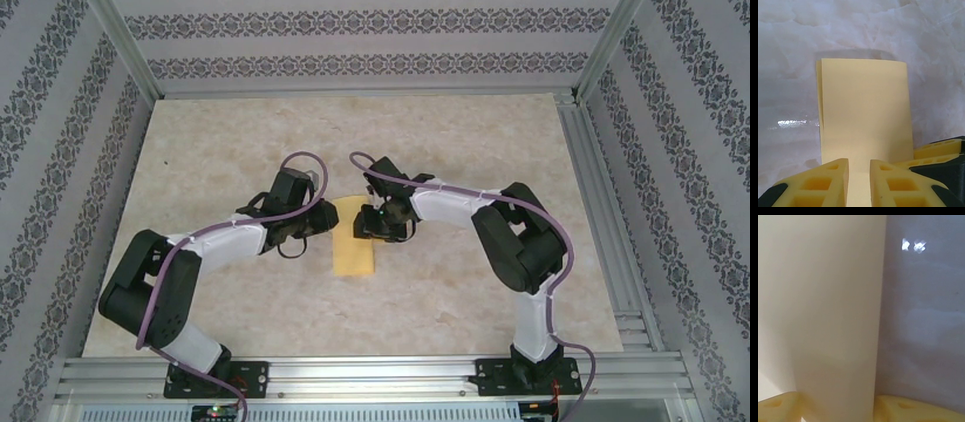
Operator: where's the paper at 798,274 from the tool tip, lateral vertical and depth
Robot: Left: 0.016 meters, up: 0.048 meters and forward: 0.013 meters
